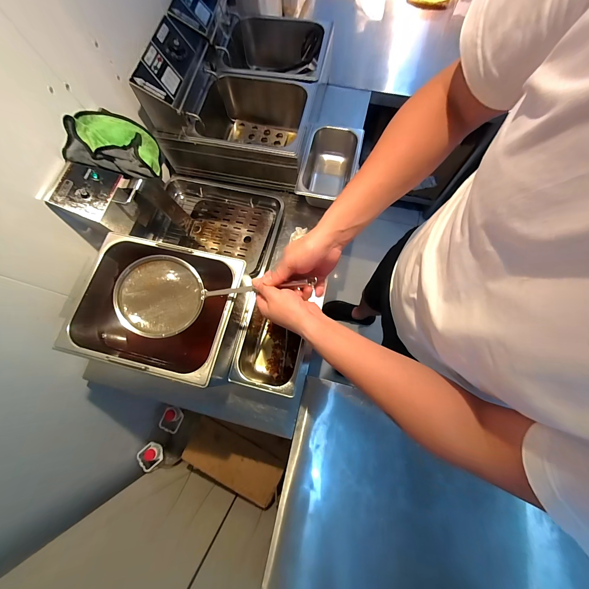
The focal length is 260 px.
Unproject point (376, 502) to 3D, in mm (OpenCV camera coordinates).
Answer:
(198, 501, 629)

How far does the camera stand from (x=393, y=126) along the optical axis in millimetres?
377

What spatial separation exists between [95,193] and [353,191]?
0.575m

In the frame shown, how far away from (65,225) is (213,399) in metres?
0.563

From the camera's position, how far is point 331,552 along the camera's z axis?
590 millimetres

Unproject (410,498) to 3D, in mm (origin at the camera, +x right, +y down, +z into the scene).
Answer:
(285, 500, 639)

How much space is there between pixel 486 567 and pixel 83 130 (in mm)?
1373

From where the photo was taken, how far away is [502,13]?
9.68 inches

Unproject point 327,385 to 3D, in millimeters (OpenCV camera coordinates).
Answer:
(88, 243, 695)

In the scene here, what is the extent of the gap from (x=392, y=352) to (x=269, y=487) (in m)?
0.941

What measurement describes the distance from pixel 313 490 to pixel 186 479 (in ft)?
2.601

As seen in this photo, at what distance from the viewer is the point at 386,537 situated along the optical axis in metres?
0.628

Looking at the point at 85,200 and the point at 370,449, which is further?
the point at 370,449

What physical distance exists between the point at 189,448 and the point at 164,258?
0.862 meters

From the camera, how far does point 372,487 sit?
0.632 metres

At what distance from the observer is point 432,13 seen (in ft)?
3.489

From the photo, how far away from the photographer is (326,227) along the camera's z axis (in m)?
0.405

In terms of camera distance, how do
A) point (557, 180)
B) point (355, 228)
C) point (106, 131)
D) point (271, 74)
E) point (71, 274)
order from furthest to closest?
1. point (271, 74)
2. point (71, 274)
3. point (106, 131)
4. point (355, 228)
5. point (557, 180)

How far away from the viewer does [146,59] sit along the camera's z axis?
0.638 metres

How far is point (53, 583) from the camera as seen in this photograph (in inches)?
24.75

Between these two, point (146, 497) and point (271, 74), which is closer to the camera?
point (271, 74)

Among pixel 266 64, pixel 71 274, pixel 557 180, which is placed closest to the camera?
pixel 557 180

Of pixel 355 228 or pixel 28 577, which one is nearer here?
pixel 355 228
